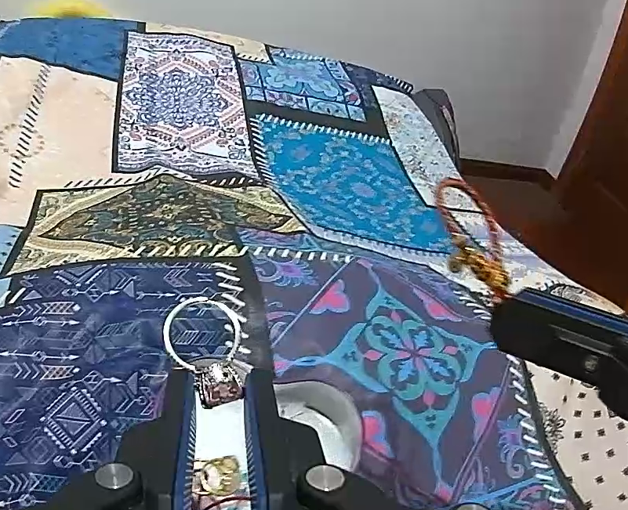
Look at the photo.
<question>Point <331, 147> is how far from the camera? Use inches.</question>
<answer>25.2 inches.</answer>
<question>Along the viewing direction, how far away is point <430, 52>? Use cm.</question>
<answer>157.2 centimetres.</answer>
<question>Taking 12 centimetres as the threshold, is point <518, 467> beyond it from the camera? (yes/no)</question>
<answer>Yes.</answer>
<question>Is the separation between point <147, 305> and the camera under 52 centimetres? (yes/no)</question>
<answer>Yes.</answer>
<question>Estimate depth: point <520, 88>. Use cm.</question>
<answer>180.8 centimetres.</answer>
